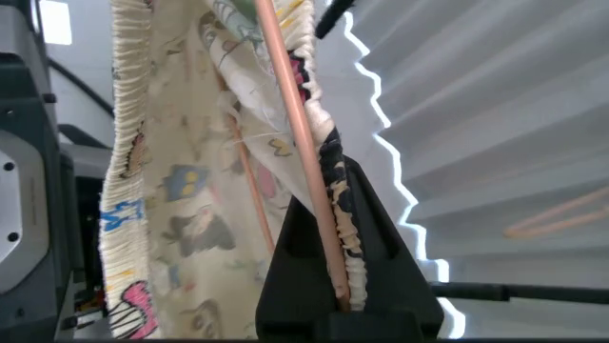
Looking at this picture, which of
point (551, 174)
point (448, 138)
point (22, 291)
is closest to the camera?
point (22, 291)

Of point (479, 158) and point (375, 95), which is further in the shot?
point (375, 95)

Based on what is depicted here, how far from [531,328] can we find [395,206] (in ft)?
2.032

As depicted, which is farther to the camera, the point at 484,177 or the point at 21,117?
the point at 484,177

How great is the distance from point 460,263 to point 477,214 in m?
0.211

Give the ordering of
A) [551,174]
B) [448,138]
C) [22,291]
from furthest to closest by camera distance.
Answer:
[448,138] > [551,174] > [22,291]

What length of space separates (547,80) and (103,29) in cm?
136.9

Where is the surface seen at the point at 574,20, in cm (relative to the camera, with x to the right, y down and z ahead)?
(67.8, -38.0, 74.8)

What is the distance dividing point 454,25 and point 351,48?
535 millimetres

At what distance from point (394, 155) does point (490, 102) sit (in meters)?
0.492

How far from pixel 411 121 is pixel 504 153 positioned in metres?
0.394

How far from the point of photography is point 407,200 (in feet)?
4.554

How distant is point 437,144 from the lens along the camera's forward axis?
1.210 meters

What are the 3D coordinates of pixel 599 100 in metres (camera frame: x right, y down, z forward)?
(0.739, -0.180, 0.746)

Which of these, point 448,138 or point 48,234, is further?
point 448,138

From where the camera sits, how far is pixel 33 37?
0.310 meters

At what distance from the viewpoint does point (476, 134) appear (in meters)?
1.057

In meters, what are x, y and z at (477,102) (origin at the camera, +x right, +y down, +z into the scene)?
(0.595, -0.240, 1.028)

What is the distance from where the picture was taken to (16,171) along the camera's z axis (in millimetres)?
265

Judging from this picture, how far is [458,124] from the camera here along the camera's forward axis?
3.652 feet

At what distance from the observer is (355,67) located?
147.8 centimetres

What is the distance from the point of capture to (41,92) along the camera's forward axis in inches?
11.88

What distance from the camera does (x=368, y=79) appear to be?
147.7cm
